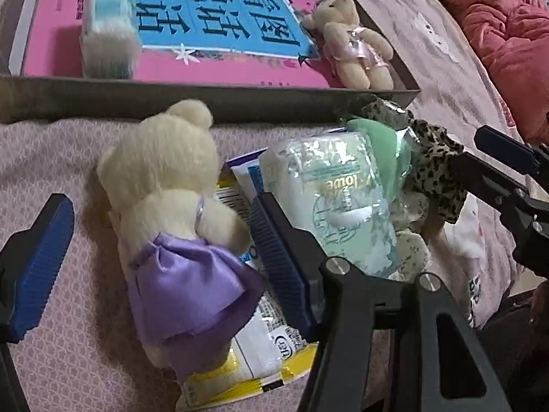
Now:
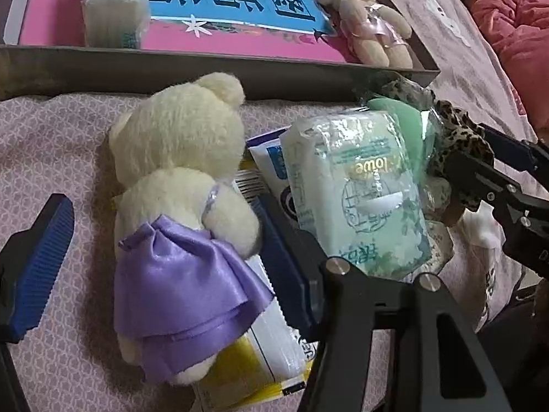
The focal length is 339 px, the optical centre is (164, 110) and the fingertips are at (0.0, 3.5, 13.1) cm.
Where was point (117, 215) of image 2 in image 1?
[119, 239]
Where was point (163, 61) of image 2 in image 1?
[153, 90]
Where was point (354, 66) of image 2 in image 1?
[334, 90]
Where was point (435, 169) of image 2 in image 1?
[414, 185]
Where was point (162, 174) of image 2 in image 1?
[153, 198]
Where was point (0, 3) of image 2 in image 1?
[5, 36]
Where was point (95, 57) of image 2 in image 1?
[92, 86]
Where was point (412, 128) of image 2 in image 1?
[386, 147]
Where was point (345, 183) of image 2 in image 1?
[316, 198]
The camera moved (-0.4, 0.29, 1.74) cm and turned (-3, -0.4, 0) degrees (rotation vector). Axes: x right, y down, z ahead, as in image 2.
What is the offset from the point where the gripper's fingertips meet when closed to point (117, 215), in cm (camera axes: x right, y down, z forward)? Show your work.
Match in image 1: (119, 239)
Lens distortion: small
With the camera's turn undone = (119, 239) rotated by (3, 0.4, 0) degrees = (122, 219)
Parallax in x = 122 - 117 = 5 px, too small to triangulate
Estimated depth ~ 11.3 cm
Right of the camera = (x - centre x) * depth / focal length = (117 - 164) * 11.3 / 339 = -1.6 cm
Down from the camera = (y - centre y) * depth / focal length = (215 - 110) * 11.3 / 339 = 3.5 cm
Offset = (right, down, depth) - fingertips = (-1.6, 3.5, 11.3) - (0.0, 3.5, 13.1) = (-1.6, 0.0, -1.8) cm
If I closed now, would that point be between the fingertips? yes
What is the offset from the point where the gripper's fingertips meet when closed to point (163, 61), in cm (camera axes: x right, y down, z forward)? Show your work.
Match in image 1: (153, 90)
Lens distortion: small
With the camera's turn undone = (153, 90) rotated by (3, 0.4, 0) degrees = (155, 72)
Parallax in y = 72 - 61 = 11 px
Pixels from centre = 72 - 110 = -38 px
Depth = (focal length * move down - pixels from centre * move ahead) / parallax = (339 * 0.29 - (-38) * 1.74) / 11 = (98.31 - (-66.12)) / 11 = 164.43 / 11 = 14.9 cm
Right of the camera = (x - centre x) * depth / focal length = (163 - 164) * 14.9 / 339 = 0.0 cm
Down from the camera = (y - centre y) * depth / focal length = (61 - 110) * 14.9 / 339 = -2.2 cm
Offset = (right, down, depth) - fingertips = (0.0, -2.2, 14.9) - (0.0, 3.5, 13.1) = (0.0, -5.7, 1.8) cm
If I closed now, would that point be between the fingertips? no
